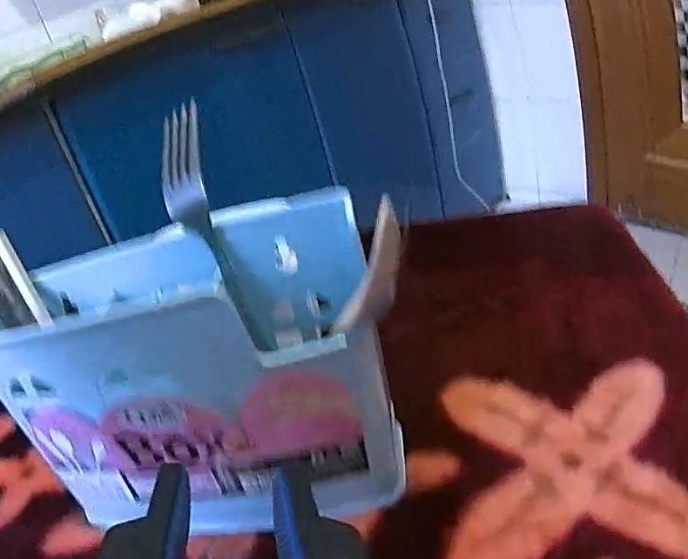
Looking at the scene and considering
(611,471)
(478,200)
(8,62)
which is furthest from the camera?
(478,200)

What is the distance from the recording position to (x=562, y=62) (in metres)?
1.35

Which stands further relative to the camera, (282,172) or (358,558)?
(282,172)

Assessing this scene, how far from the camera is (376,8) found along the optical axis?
1.08m

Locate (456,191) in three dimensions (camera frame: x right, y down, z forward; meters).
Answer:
(0.318, -0.246, 1.453)

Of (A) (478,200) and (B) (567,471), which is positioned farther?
(A) (478,200)

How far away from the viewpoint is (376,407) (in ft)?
0.73

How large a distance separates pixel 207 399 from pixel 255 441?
31 millimetres

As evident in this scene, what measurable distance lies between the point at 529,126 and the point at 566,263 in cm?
129.2

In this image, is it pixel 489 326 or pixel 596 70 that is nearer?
pixel 489 326

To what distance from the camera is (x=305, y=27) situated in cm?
93.4

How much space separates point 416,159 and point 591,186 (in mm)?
616

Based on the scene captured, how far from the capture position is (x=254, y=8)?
32.96 inches

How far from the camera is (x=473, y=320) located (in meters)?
0.36

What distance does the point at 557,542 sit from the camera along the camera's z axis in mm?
205

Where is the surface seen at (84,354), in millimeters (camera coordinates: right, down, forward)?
(-104, 29, 196)

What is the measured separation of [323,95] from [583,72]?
813 mm

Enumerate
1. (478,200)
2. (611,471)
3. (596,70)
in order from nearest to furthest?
(611,471) < (596,70) < (478,200)

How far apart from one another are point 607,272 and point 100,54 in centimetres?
65.1

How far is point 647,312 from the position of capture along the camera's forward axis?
1.070ft

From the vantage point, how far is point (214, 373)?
0.657ft

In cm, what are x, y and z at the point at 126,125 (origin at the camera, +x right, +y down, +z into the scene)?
(-30.3, -23.1, 70.6)

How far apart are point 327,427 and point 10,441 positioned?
0.956 feet
